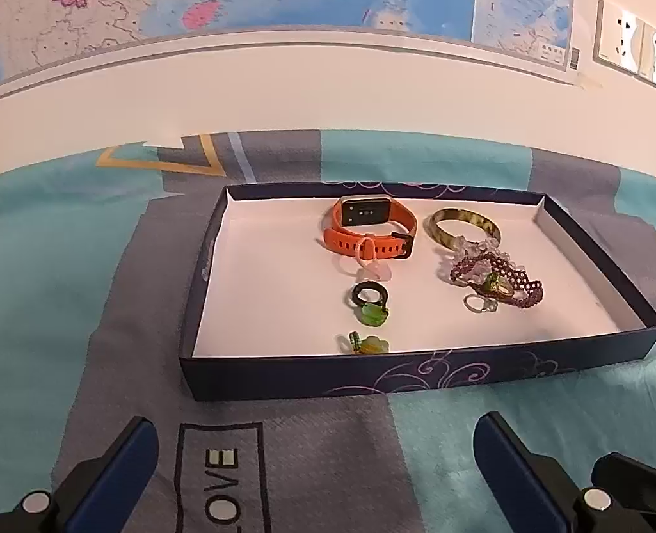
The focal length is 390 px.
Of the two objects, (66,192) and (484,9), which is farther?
(66,192)

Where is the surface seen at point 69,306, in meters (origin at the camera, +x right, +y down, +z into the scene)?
(-0.180, 0.024, 0.230)

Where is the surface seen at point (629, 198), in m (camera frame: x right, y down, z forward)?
(0.447, -0.115, 0.454)

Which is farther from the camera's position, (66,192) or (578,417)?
(66,192)

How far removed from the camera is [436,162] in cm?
41.4

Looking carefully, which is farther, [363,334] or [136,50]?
[136,50]

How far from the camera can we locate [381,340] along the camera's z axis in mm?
213

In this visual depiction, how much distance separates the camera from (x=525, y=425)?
0.568 ft

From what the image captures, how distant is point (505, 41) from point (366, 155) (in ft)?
0.708

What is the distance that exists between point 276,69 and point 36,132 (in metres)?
0.288

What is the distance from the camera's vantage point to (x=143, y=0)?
0.297 metres

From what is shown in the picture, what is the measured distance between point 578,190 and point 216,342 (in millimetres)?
484

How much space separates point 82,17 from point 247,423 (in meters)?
0.421

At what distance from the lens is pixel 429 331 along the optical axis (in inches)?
8.90

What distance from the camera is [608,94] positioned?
390mm

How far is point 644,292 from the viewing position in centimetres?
27.0

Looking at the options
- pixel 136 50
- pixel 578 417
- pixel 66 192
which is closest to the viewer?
pixel 578 417

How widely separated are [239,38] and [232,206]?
7.14 inches

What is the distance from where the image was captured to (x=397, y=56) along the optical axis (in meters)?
0.366

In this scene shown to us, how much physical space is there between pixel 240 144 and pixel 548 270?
0.312 m

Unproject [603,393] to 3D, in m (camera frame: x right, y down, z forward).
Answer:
(0.169, 0.072, 0.187)

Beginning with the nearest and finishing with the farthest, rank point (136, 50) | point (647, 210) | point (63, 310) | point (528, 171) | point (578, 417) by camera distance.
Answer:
point (578, 417), point (63, 310), point (136, 50), point (528, 171), point (647, 210)

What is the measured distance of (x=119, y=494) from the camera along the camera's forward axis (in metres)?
0.073
